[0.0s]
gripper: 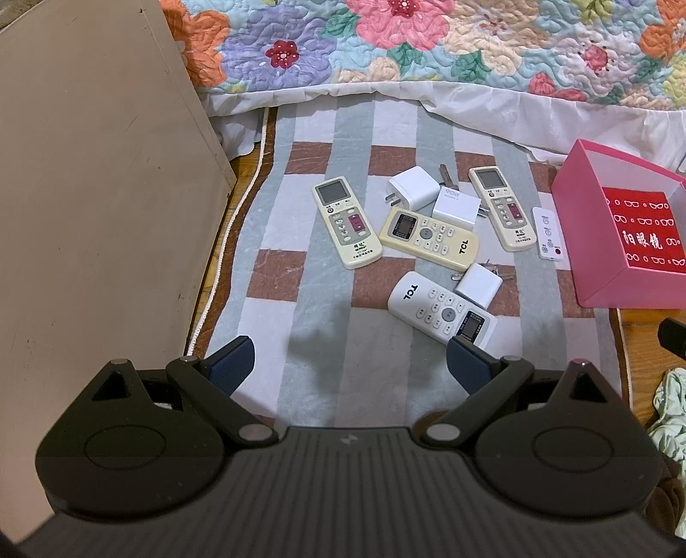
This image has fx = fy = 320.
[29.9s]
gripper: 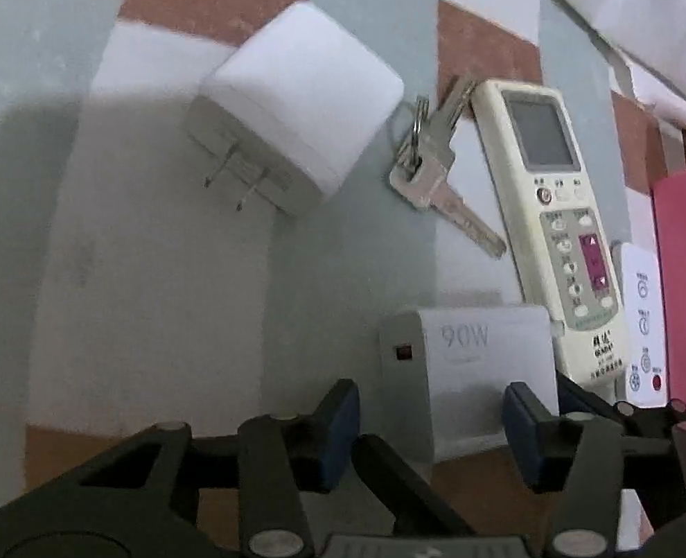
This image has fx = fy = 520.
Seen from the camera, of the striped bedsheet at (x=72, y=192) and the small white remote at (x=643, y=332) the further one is the small white remote.
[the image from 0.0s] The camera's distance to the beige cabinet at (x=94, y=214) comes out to 21 cm.
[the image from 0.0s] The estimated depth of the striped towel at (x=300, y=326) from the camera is 36 cm.
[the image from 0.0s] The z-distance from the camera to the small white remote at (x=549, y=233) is 38 cm.
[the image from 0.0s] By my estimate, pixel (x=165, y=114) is 29 cm from the camera.
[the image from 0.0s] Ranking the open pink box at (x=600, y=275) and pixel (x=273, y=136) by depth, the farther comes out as pixel (x=273, y=136).
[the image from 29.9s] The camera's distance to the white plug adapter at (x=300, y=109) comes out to 15 cm.
